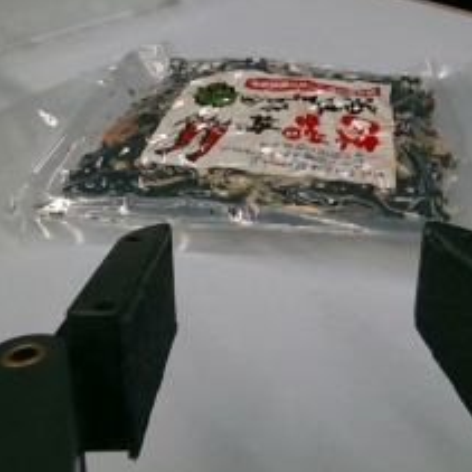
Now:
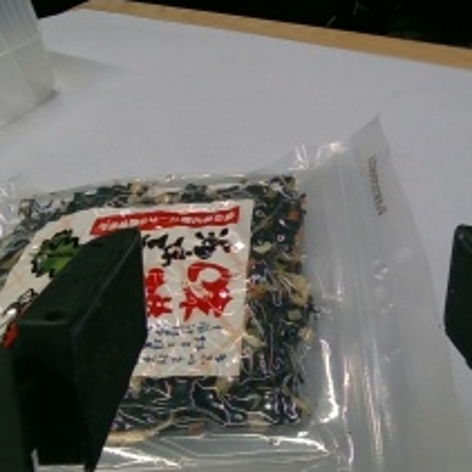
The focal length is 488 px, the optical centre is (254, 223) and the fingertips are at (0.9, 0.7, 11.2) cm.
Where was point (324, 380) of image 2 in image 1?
[468, 200]
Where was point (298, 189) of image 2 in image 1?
[426, 87]
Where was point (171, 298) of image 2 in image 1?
[326, 135]
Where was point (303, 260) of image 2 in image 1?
[438, 130]
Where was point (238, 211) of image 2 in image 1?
[379, 90]
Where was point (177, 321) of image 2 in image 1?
[335, 149]
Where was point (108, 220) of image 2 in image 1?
[259, 80]
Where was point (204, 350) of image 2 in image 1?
[363, 168]
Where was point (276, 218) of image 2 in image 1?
[412, 100]
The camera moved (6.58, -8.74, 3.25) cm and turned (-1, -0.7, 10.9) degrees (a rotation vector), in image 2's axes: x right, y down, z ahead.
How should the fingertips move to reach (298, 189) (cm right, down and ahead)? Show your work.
Match in image 1: (426, 87)
Lens distortion: small
Without the rotation = (426, 87) rotated by (1, 0.7, -10.9) degrees = (404, 46)
Disparity in y = 46 - 189 = -143 px
Pixels from centre = 46 - 223 = -177 px
Depth = (focal length * move down - pixels from centre * move ahead) / disparity = (488 * (-8.74) - (-177) * 3.25) / (-143) = (-4265.12 - (-575.25)) / (-143) = -3689.87 / (-143) = 25.8 cm
Right of the camera = (x - centre x) * depth / focal length = (298 - 254) * 25.8 / 488 = 2.3 cm
Down from the camera = (y - centre y) * depth / focal length = (189 - 223) * 25.8 / 488 = -1.8 cm
From the fingertips = (right, down, depth) - fingertips = (2.3, -1.8, 25.8) - (0.9, 0.7, 11.2) = (1.4, -2.5, 14.6) cm
Between the fingers? no
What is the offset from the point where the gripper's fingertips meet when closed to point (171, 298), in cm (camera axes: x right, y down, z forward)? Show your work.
Match in image 1: (326, 135)
Lens distortion: small
Without the rotation = (326, 135) rotated by (1, 0.7, -10.9) degrees = (313, 113)
Disparity in y = 113 - 298 = -185 px
Pixels from centre = 113 - 223 = -110 px
Depth = (focal length * move down - pixels from centre * move ahead) / disparity = (488 * (-8.74) - (-110) * 3.25) / (-185) = (-4265.12 - (-357.5)) / (-185) = -3907.62 / (-185) = 21.1 cm
Right of the camera = (x - centre x) * depth / focal length = (171 - 254) * 21.1 / 488 = -3.6 cm
Down from the camera = (y - centre y) * depth / focal length = (298 - 223) * 21.1 / 488 = 3.2 cm
From the fingertips = (right, down, depth) - fingertips = (-3.6, 3.2, 21.1) - (0.9, 0.7, 11.2) = (-4.5, 2.5, 9.9) cm
Between the fingers? no
